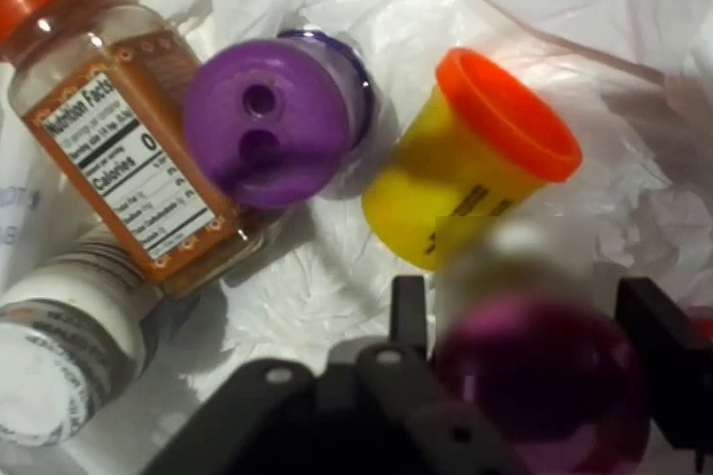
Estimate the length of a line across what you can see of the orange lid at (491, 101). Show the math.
True span ≈ 4.8 cm
Edges: (440, 61), (574, 168)
Apparent span = √((574 - 440)² + (168 - 61)²) = 171 px
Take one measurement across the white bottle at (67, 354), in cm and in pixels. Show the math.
True span ≈ 4.3 cm
Edges: (10, 289), (109, 402)
Apparent span = √((109 - 10)² + (402 - 289)²) = 150 px
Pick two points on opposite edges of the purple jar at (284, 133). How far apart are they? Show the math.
True span ≈ 4.4 cm
Edges: (253, 40), (306, 199)
Apparent span = √((306 - 253)² + (199 - 40)²) = 168 px
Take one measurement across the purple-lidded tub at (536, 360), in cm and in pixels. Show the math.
True span ≈ 4.5 cm
Edges: (478, 305), (639, 461)
Apparent span = √((639 - 478)² + (461 - 305)²) = 224 px
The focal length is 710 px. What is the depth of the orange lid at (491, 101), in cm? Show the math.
Distance from the camera = focal length × true span / apparent span = 710 × 4.8 / 171 = 19.9 cm
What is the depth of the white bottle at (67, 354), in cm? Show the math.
Distance from the camera = focal length × true span / apparent span = 710 × 4.3 / 150 = 20.4 cm
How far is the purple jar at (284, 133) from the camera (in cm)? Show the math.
Distance from the camera = focal length × true span / apparent span = 710 × 4.4 / 168 = 18.6 cm
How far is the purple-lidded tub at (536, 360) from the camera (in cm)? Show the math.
Distance from the camera = focal length × true span / apparent span = 710 × 4.5 / 224 = 14.3 cm
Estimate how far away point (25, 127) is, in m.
0.23
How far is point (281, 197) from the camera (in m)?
0.20
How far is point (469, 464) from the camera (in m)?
0.09
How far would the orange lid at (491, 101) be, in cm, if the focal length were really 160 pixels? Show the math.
Distance from the camera = focal length × true span / apparent span = 160 × 4.8 / 171 = 4.5 cm
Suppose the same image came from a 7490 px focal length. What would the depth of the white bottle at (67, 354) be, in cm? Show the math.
Distance from the camera = focal length × true span / apparent span = 7490 × 4.3 / 150 = 214.7 cm
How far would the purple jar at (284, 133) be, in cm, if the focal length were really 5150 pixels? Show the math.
Distance from the camera = focal length × true span / apparent span = 5150 × 4.4 / 168 = 134.9 cm
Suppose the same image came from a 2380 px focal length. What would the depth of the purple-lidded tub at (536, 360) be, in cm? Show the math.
Distance from the camera = focal length × true span / apparent span = 2380 × 4.5 / 224 = 47.8 cm
